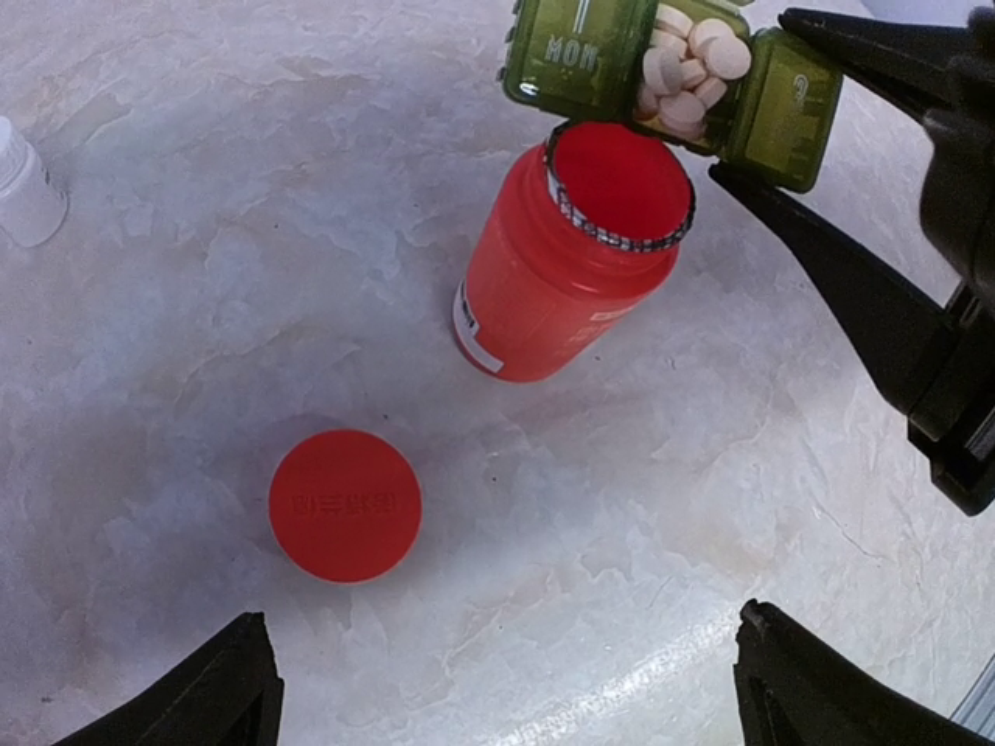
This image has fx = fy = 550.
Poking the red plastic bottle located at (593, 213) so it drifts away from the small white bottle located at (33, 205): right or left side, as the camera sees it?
Left
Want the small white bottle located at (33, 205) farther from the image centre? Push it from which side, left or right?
Right
